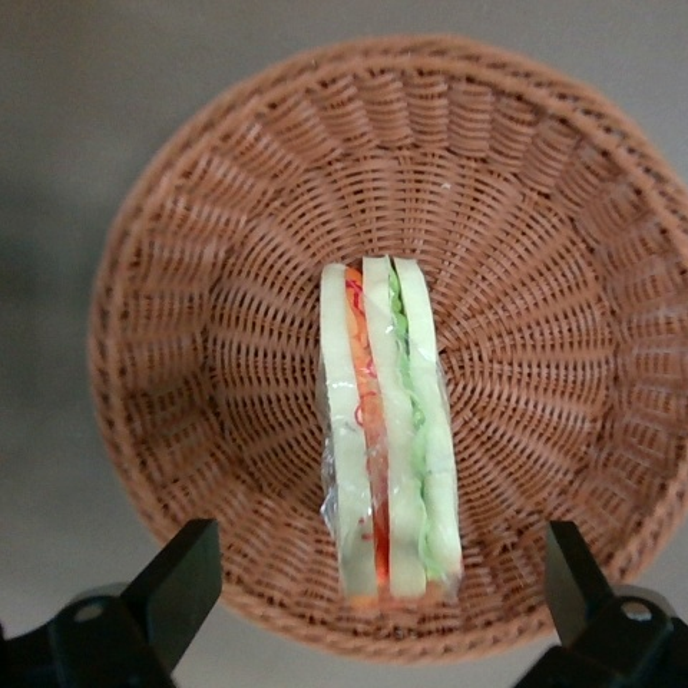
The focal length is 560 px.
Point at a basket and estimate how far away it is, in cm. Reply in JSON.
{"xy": [582, 287], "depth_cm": 28.3}
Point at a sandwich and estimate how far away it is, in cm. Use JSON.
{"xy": [384, 430], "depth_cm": 21.8}
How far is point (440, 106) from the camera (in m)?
0.247
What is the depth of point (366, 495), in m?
0.208
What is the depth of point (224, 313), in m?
0.289
